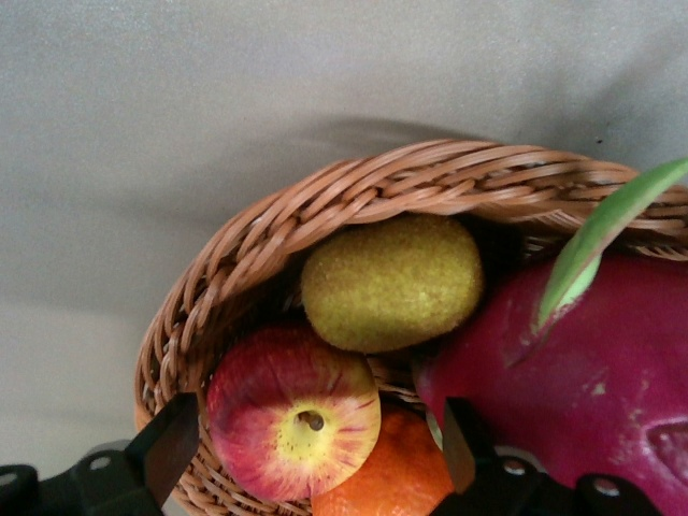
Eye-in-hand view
Guess how far pixel (281,19) is from the lens. A rough figure will do. Answer: 16 cm
What's the camera's distance to pixel (154,44)? A rough figure will do. Answer: 16 cm
What's the straight distance from pixel (273,319) over to pixel (339,331)? A rough figure will do. Answer: 7 cm
What distance separates pixel (339,331) from the camera? A rough figure will do. Answer: 14 cm
Looking at this photo, what's the depth of pixel (178,120)? A rough figure will do. Answer: 17 cm
Kindly provide the distance between pixel (593,259) and pixel (178,120). A rough figure will do. Answer: 16 cm
Say the depth of pixel (561,217). A rough figure will do. Answer: 14 cm
